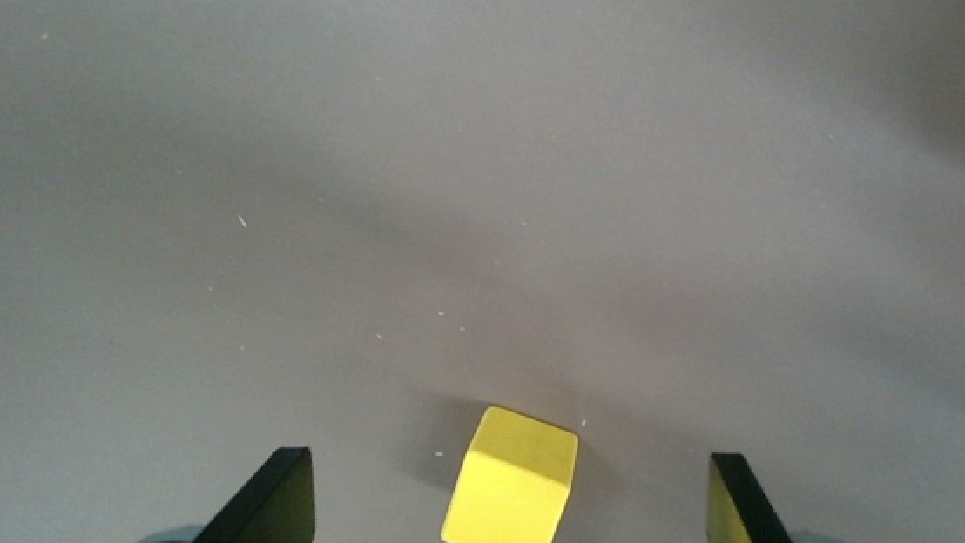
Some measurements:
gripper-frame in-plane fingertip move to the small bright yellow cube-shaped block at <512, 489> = left 1.0 centimeters, down 7.4 centimeters
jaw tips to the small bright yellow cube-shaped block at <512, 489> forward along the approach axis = 12.7 centimeters
